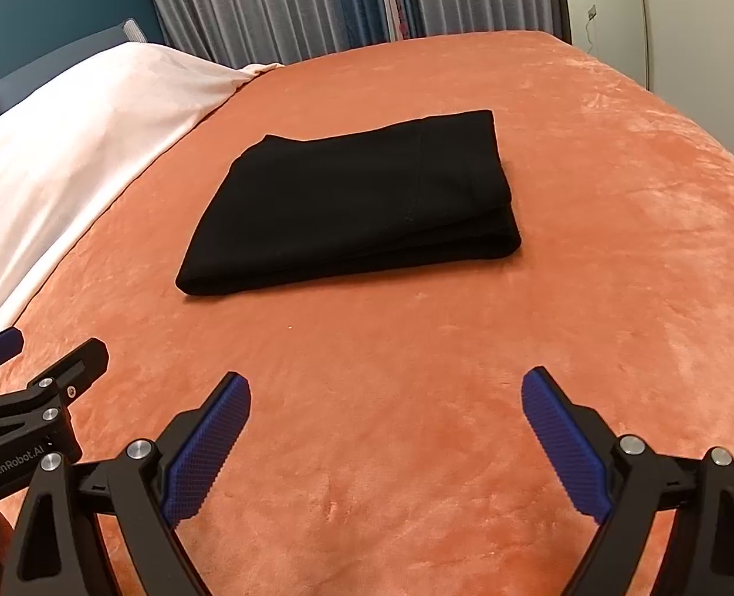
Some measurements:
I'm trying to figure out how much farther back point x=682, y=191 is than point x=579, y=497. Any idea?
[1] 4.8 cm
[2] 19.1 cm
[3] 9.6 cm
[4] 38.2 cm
[2] 19.1 cm
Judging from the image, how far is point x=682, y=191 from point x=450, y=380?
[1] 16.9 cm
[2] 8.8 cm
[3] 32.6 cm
[3] 32.6 cm
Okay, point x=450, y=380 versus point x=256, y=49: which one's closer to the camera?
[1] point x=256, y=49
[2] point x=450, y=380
[2] point x=450, y=380
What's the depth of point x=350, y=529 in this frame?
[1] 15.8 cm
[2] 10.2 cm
[1] 15.8 cm
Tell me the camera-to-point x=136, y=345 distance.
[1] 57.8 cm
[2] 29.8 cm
[2] 29.8 cm
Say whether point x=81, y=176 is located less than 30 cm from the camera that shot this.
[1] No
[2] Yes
[1] No
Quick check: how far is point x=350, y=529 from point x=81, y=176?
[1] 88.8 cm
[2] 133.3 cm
[1] 88.8 cm
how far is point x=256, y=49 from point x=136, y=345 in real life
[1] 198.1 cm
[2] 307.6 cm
[1] 198.1 cm
